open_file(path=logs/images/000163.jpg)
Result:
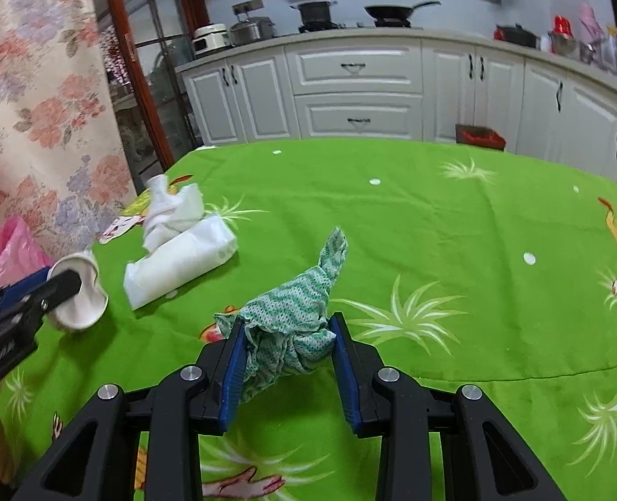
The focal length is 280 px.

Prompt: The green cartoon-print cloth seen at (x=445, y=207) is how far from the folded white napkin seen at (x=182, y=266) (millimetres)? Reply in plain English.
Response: A straight line from the folded white napkin seen at (x=182, y=266) to the green cartoon-print cloth seen at (x=445, y=207) would be 216 millimeters long.

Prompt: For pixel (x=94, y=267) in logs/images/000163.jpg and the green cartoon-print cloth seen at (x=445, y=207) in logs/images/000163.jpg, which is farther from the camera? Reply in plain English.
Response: Of pixel (x=94, y=267) in logs/images/000163.jpg and the green cartoon-print cloth seen at (x=445, y=207) in logs/images/000163.jpg, the one sitting further away is the green cartoon-print cloth seen at (x=445, y=207) in logs/images/000163.jpg.

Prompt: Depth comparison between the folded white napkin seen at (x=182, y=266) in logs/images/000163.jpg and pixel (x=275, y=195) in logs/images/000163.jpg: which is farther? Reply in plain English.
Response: Comparing pixel (x=275, y=195) in logs/images/000163.jpg and the folded white napkin seen at (x=182, y=266) in logs/images/000163.jpg, the more distant object is pixel (x=275, y=195) in logs/images/000163.jpg.

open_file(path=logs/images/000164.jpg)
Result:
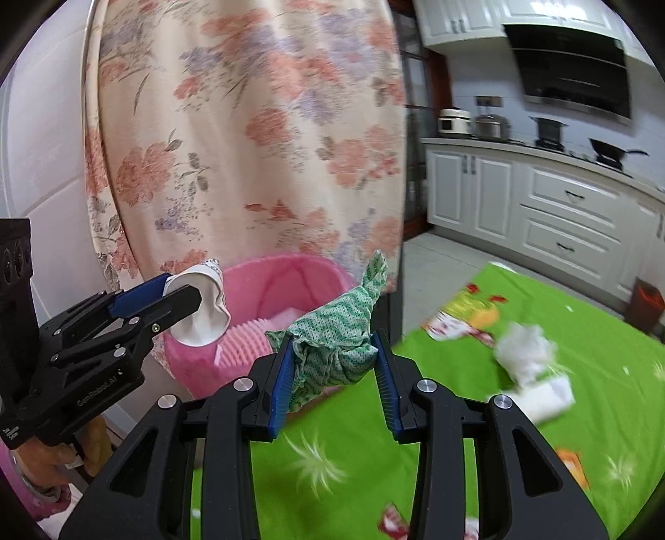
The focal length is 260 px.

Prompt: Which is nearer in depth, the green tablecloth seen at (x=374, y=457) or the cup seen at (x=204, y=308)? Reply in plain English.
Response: Of the cup seen at (x=204, y=308) and the green tablecloth seen at (x=374, y=457), the one nearer the lens is the cup.

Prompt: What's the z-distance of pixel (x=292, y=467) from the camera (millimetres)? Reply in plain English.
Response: Measured from the camera, pixel (x=292, y=467) is 185 millimeters away.

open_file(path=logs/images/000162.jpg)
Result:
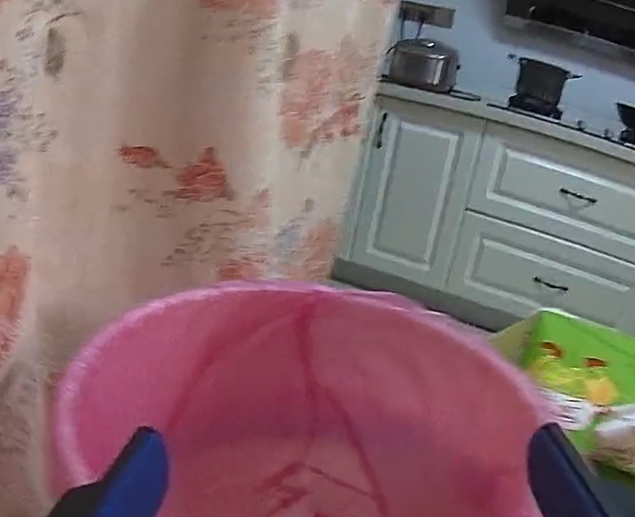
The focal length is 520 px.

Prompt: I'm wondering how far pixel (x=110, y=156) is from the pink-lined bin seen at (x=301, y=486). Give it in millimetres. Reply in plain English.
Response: The direct distance between the pink-lined bin seen at (x=301, y=486) and pixel (x=110, y=156) works out to 276 millimeters.

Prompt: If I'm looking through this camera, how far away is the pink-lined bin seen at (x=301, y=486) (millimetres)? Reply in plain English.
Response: In this image, the depth of the pink-lined bin seen at (x=301, y=486) is roughly 369 millimeters.

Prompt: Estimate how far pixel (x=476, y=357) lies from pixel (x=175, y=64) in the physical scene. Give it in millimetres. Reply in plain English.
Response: The Euclidean distance from pixel (x=175, y=64) to pixel (x=476, y=357) measures 278 millimeters.

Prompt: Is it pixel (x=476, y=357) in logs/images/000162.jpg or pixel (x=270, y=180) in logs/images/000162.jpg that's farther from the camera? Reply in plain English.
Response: When pixel (x=476, y=357) in logs/images/000162.jpg and pixel (x=270, y=180) in logs/images/000162.jpg are compared by camera distance, the farther is pixel (x=270, y=180) in logs/images/000162.jpg.

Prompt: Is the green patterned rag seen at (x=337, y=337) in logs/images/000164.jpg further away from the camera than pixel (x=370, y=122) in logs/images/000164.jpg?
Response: no

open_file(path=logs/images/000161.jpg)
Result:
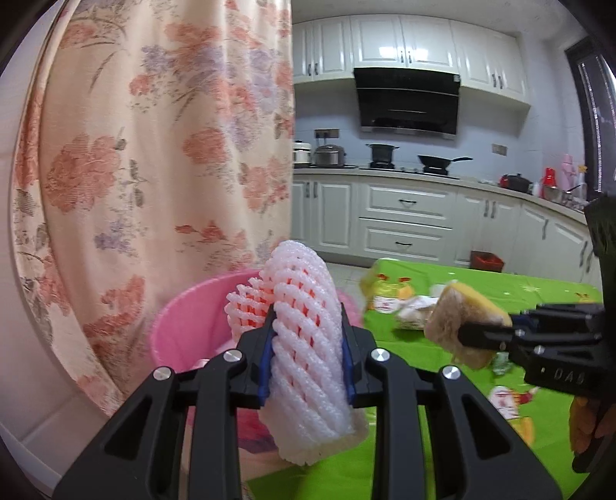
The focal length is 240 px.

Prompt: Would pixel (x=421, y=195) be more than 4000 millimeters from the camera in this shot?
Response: no

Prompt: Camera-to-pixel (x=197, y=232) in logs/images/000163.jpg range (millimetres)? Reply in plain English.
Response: Relative to the camera, pixel (x=197, y=232) in logs/images/000163.jpg sits at a depth of 198 millimeters.

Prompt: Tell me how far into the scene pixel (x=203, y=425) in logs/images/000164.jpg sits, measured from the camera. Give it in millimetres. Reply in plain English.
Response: From where the picture was taken, pixel (x=203, y=425) in logs/images/000164.jpg is about 60 millimeters away.

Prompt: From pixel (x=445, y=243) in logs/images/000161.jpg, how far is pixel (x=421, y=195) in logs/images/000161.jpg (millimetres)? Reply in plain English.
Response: The 3D distance between pixel (x=445, y=243) in logs/images/000161.jpg and pixel (x=421, y=195) in logs/images/000161.jpg comes to 409 millimeters.

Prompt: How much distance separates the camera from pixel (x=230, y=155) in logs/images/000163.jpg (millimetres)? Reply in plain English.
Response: The camera sees pixel (x=230, y=155) in logs/images/000163.jpg at a depth of 367 millimeters.

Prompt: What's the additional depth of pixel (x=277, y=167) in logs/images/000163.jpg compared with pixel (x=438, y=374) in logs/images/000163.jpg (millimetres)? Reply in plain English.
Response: With pixel (x=438, y=374) in logs/images/000163.jpg set to zero depth, pixel (x=277, y=167) in logs/images/000163.jpg sits at 191 millimeters.

